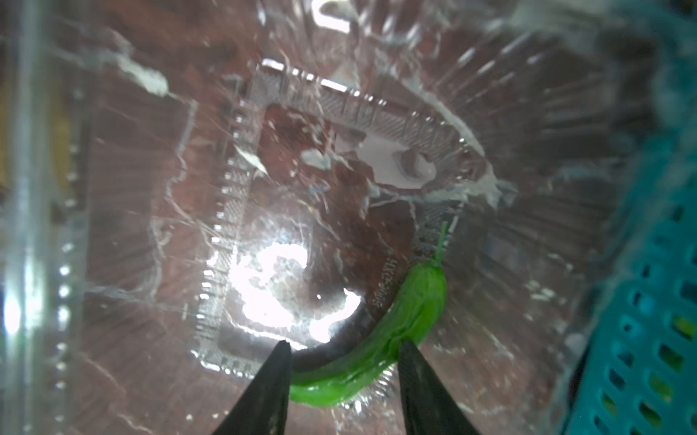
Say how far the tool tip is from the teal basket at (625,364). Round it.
12 centimetres
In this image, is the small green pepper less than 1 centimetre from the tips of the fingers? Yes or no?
No
